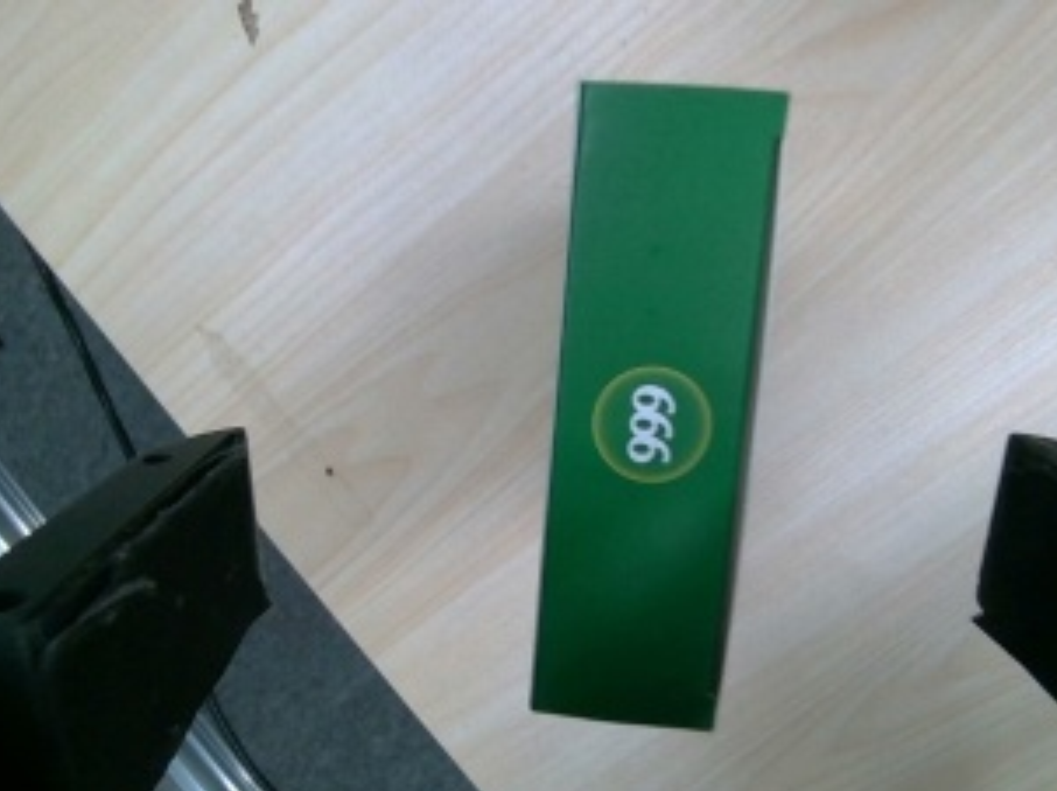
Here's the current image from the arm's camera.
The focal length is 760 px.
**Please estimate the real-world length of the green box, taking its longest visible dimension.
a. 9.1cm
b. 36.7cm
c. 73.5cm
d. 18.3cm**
a

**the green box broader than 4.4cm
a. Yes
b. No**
b

